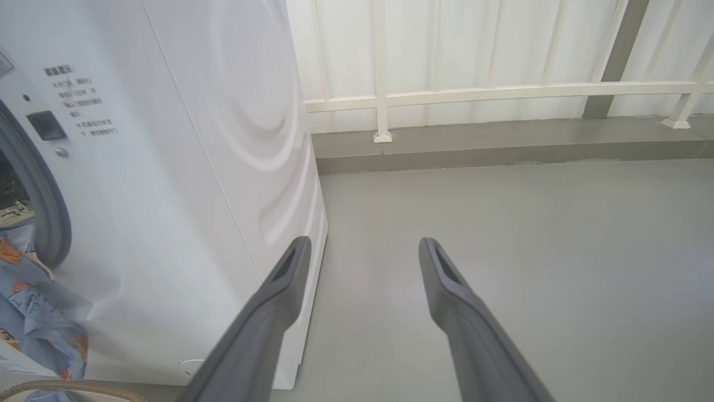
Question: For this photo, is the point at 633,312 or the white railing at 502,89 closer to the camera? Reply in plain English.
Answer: Of the point at 633,312 and the white railing at 502,89, the one in front from the camera's view is the point at 633,312.

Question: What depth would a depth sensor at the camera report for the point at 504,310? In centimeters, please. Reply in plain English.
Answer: The point at 504,310 is at a depth of 52.6 cm.

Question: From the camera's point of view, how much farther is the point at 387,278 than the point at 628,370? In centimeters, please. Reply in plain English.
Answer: The front-to-back separation from the point at 628,370 back to the point at 387,278 is 22.7 cm.

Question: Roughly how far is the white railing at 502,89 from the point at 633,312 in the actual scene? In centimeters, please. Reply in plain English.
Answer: Taking depth into account, the white railing at 502,89 and the point at 633,312 are 82.2 cm apart.

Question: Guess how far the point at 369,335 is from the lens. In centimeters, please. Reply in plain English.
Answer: Measured from the camera, the point at 369,335 is 52.2 cm away.

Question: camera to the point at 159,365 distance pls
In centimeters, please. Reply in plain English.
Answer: In camera coordinates, the point at 159,365 has a depth of 40.9 cm.

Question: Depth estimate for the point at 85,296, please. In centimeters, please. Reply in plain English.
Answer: The camera is separated from the point at 85,296 by 33.5 cm.

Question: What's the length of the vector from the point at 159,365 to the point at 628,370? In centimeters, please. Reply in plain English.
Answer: The distance from the point at 159,365 to the point at 628,370 is 72.1 cm.

